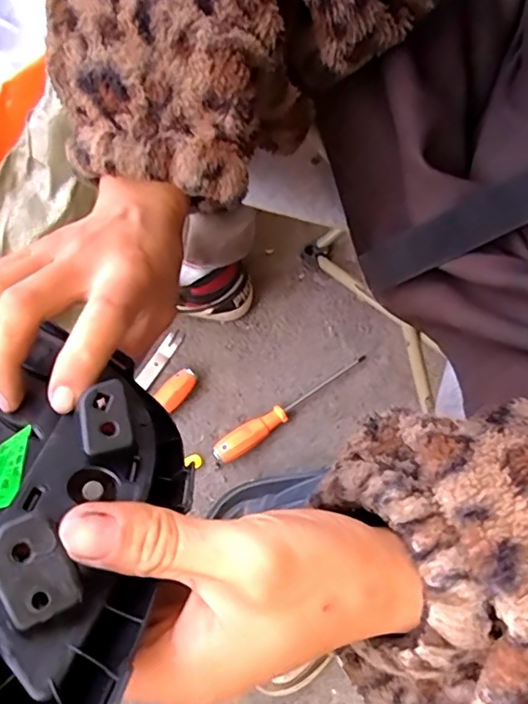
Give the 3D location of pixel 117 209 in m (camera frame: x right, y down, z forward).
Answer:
(-0.085, -0.081, 0.319)

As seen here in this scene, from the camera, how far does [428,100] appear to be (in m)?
0.391

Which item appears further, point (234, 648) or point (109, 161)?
point (109, 161)

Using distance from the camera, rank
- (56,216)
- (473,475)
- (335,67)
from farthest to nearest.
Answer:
(56,216)
(335,67)
(473,475)

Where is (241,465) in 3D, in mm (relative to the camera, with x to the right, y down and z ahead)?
(-34, 160, 768)

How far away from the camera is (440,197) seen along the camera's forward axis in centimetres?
39.4

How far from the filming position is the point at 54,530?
0.168 meters

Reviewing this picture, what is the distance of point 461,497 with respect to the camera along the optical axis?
0.648 feet

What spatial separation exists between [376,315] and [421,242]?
0.450 meters

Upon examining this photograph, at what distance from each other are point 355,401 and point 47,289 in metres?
0.619

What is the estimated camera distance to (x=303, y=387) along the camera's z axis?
31.99 inches

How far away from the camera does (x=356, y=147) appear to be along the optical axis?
0.443 metres

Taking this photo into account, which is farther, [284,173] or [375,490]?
[284,173]

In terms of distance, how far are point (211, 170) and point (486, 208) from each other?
18.3 cm

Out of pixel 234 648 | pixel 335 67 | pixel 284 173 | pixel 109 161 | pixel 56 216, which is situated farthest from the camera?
pixel 56 216

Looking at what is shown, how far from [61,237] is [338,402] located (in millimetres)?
582

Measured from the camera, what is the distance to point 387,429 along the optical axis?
0.253m

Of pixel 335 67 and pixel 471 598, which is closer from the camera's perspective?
pixel 471 598

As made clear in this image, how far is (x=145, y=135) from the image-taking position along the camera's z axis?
1.016ft

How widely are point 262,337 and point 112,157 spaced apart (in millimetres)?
542

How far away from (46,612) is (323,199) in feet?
1.379

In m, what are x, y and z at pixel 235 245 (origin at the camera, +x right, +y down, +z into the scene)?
(-0.035, -0.119, 0.646)

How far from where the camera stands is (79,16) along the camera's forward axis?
31.1 centimetres
